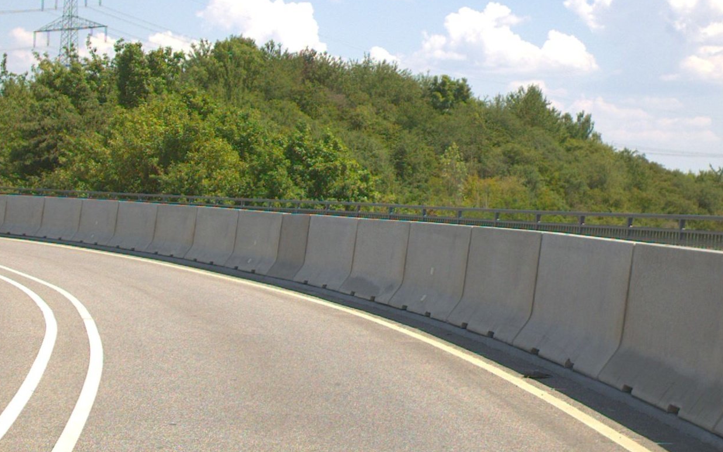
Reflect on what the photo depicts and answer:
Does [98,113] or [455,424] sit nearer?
[455,424]

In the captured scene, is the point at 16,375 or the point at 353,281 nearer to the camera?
the point at 16,375

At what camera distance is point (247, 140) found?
6722 cm

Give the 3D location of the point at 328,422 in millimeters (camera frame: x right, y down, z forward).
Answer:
(-234, 1358, 13936)

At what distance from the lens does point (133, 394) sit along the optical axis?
15.6 metres

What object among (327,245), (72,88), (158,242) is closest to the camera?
(327,245)

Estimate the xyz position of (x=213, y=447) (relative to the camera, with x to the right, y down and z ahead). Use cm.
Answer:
(-92, 136, 1245)

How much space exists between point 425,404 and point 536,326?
4860 mm

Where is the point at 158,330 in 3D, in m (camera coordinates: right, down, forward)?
(-2.30, 1.17, 22.64)

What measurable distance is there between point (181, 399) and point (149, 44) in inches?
2345

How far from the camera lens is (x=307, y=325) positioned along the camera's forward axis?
949 inches

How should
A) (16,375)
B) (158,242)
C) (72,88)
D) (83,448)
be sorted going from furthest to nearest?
(72,88) > (158,242) > (16,375) > (83,448)

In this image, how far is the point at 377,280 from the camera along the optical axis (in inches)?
1147

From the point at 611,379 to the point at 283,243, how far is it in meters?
20.4

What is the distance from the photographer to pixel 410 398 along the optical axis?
15659 millimetres

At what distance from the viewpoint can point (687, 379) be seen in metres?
14.4

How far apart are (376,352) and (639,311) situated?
4277mm

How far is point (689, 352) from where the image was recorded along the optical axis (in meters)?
14.5

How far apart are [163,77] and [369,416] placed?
6045 centimetres

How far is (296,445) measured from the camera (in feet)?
41.3

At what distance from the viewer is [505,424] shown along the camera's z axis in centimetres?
1398

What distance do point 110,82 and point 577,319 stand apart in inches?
2259

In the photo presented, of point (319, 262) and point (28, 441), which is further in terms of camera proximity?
point (319, 262)
